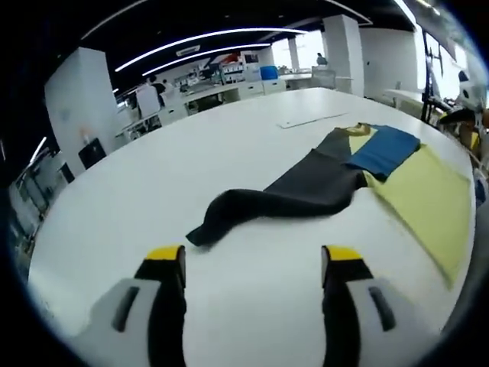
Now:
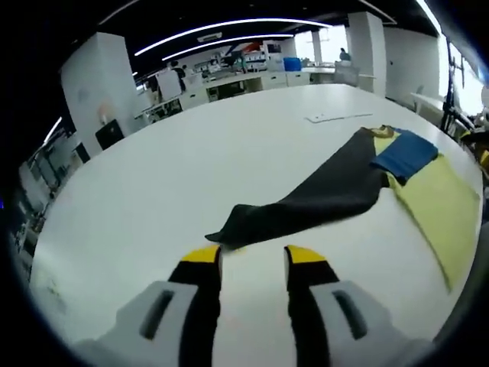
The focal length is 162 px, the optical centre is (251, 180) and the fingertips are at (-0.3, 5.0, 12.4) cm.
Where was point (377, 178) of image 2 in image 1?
[353, 179]
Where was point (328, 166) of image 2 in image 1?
[298, 169]
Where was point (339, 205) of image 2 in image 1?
[312, 206]
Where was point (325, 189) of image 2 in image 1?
[297, 191]
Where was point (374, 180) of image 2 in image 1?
[349, 181]
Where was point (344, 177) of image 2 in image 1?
[315, 180]
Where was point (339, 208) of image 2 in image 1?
[312, 209]
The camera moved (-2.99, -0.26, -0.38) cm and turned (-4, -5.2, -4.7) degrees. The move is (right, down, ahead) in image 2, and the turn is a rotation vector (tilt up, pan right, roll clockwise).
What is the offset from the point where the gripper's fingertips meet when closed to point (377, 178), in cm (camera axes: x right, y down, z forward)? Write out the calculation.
Match in image 1: (353, 179)
Lens distortion: too large to triangulate
Depth ≈ 21.6 cm
Right of the camera ≈ 21.8 cm
Down from the camera ≈ -0.3 cm
Offset = (right, down, depth) − fingertips = (21.8, -0.3, 21.6) − (-0.3, 5.0, 12.4) = (22.1, -5.3, 9.2) cm
If I closed now, would that point be between the fingertips? no
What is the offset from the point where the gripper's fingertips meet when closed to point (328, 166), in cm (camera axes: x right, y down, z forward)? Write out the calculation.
Match in image 1: (298, 169)
Lens distortion: too large to triangulate
Depth ≈ 27.4 cm
Right of the camera ≈ 14.2 cm
Down from the camera ≈ -2.5 cm
Offset = (right, down, depth) − fingertips = (14.2, -2.5, 27.4) − (-0.3, 5.0, 12.4) = (14.5, -7.5, 15.0) cm
If I closed now, would that point be between the fingertips? no
